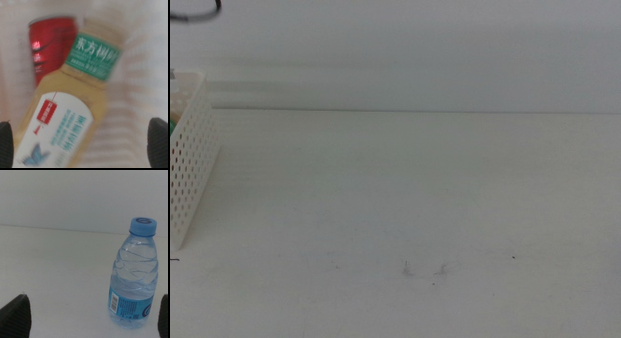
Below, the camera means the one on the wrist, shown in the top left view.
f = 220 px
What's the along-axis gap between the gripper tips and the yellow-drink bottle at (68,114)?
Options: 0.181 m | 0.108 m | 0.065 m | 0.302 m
0.065 m
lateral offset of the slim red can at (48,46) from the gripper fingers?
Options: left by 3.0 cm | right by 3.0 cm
left by 3.0 cm
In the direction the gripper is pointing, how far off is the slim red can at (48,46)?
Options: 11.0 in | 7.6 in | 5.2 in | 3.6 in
5.2 in
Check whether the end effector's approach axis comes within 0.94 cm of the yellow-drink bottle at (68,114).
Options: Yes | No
No
